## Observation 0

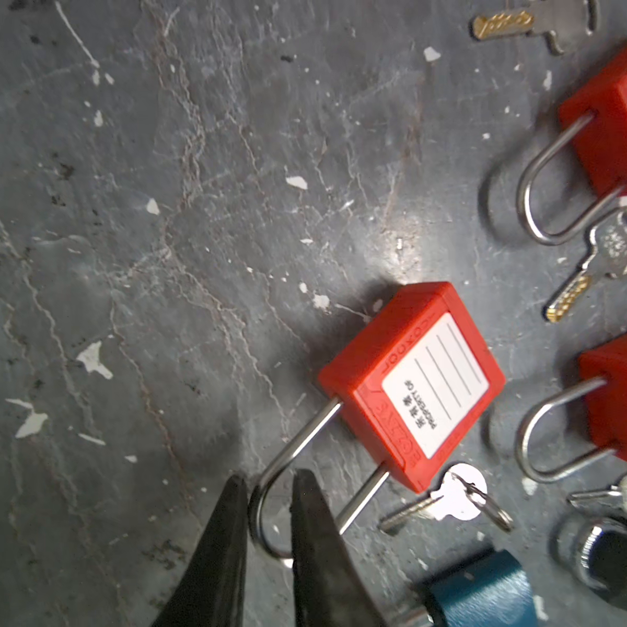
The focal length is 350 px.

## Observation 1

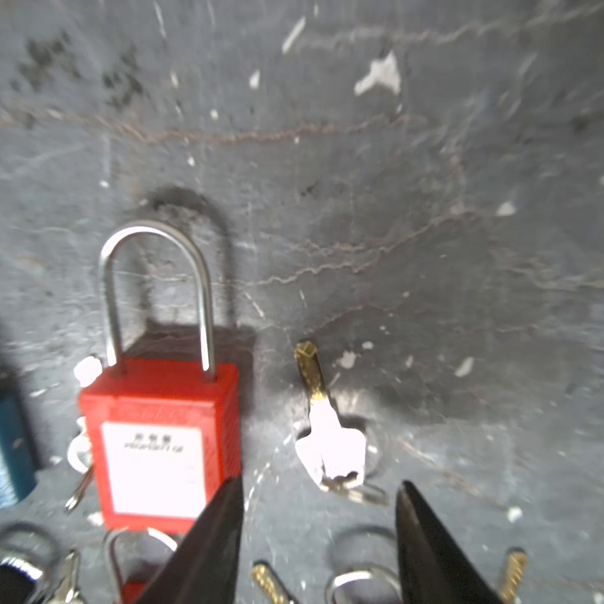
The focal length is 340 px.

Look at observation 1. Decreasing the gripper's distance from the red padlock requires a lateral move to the left.
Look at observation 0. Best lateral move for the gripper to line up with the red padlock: right.
